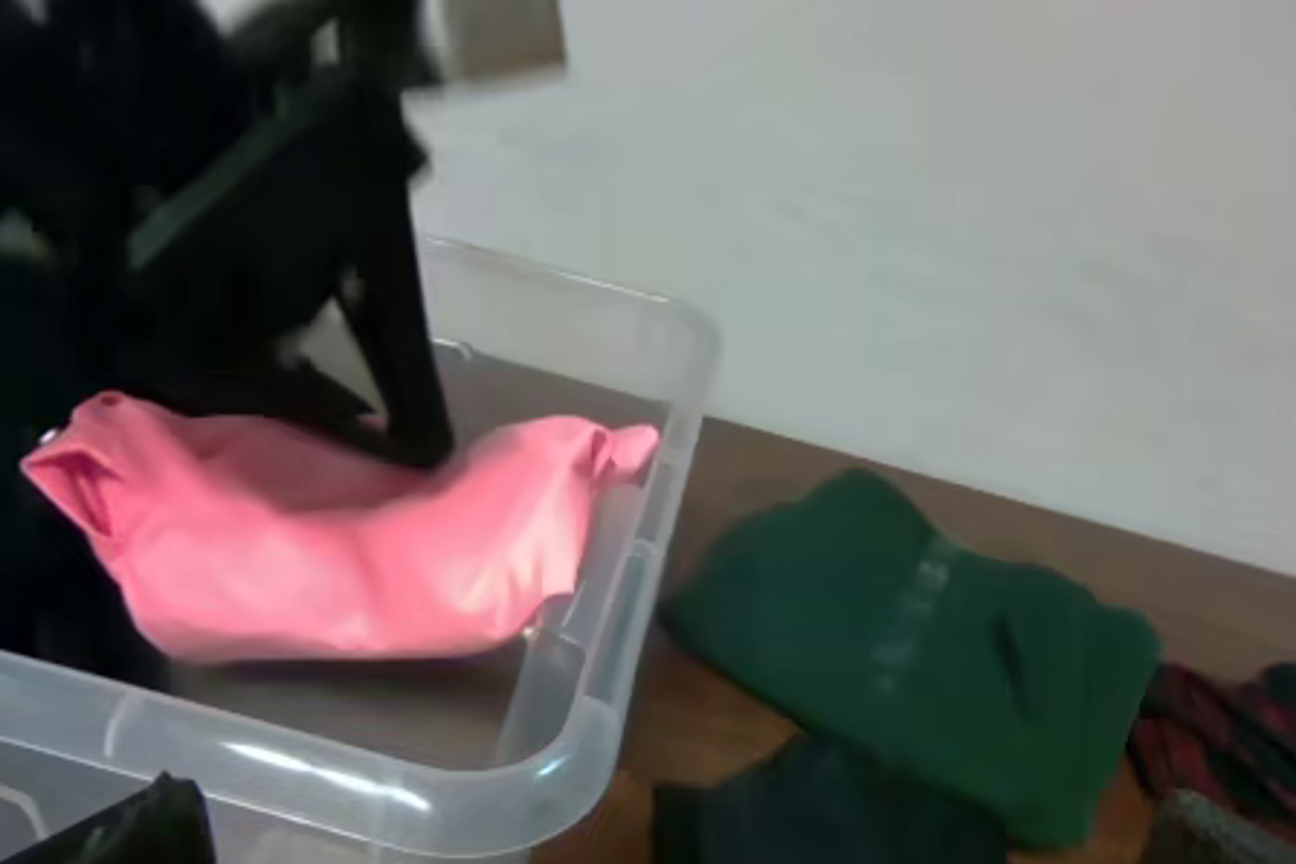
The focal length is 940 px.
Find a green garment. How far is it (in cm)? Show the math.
Location: (943, 653)
Edges: (722, 540), (1119, 750)
Size in the image = √((1119 - 722)² + (750 - 540)²) = 449 px
True size ≈ 17.4 cm
Depth = focal length × true size / size in the image = 940 × 17.4 / 449 = 36.4 cm
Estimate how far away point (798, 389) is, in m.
0.600
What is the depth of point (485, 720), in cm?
33.2
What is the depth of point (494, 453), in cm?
26.4
